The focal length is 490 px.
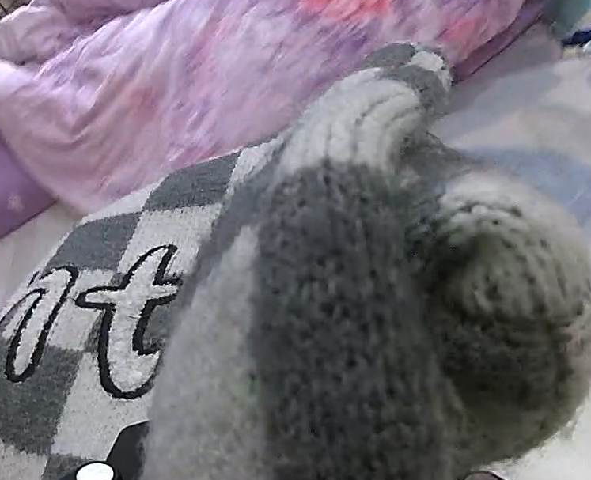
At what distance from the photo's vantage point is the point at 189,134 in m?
0.563

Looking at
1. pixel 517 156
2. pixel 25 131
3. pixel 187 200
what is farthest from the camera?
pixel 25 131

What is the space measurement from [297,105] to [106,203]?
0.310 m

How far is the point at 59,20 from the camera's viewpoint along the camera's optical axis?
1.058 meters

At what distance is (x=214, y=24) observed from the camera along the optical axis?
1.877 ft

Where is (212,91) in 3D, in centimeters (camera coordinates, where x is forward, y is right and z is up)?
(55.2, -9.7, 17.6)

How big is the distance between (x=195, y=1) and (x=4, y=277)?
0.533 m

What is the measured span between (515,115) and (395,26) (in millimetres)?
168

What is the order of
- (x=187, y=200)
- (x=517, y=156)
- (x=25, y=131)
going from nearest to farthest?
(x=187, y=200), (x=517, y=156), (x=25, y=131)

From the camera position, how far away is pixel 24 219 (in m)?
0.779

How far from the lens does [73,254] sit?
0.759ft

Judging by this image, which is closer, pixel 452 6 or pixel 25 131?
pixel 452 6

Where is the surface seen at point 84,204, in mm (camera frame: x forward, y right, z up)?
(669, -309, 55)

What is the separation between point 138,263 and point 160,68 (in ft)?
1.556

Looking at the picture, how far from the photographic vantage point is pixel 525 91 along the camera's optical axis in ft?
1.691

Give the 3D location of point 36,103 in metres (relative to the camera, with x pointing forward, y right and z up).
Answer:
(0.685, -0.412, 0.224)

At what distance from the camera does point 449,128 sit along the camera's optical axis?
529 mm

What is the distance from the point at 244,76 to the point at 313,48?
3.39 inches

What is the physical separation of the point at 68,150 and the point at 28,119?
0.113 metres

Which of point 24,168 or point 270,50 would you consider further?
point 24,168

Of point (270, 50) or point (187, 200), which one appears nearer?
point (187, 200)

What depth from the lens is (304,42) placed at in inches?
19.81

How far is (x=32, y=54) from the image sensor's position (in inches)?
41.86
